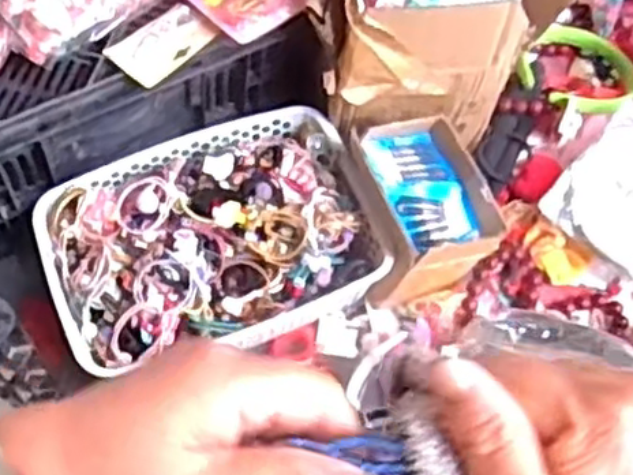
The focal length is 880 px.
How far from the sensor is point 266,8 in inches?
29.59

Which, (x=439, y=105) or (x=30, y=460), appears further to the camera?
(x=439, y=105)

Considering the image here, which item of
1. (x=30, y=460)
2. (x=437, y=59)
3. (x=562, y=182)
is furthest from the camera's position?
(x=562, y=182)

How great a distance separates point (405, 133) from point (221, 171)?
175mm

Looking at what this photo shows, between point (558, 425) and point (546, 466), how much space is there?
0.043 feet

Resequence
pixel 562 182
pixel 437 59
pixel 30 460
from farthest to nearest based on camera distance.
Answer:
1. pixel 562 182
2. pixel 437 59
3. pixel 30 460

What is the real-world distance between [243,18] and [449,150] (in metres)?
0.228

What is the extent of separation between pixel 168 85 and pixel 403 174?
22.5cm

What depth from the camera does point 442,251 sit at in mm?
765

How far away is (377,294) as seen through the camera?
33.53 inches

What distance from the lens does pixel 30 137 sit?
0.725 metres

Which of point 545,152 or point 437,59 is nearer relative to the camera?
point 437,59

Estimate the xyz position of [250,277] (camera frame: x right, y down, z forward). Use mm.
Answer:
(-59, 35, 778)

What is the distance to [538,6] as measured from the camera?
0.741m

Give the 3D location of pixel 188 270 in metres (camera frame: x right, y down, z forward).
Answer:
(-0.110, 0.029, 0.752)

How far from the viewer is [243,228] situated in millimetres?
787

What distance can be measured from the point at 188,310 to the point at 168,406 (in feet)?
1.584

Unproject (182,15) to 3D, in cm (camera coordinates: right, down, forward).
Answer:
(-12.0, -19.8, 77.9)

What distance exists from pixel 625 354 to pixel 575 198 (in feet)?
0.509

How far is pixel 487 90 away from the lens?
81.3cm

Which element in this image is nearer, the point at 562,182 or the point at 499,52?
the point at 499,52

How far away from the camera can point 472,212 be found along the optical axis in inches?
32.48

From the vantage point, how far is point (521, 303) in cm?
87.4
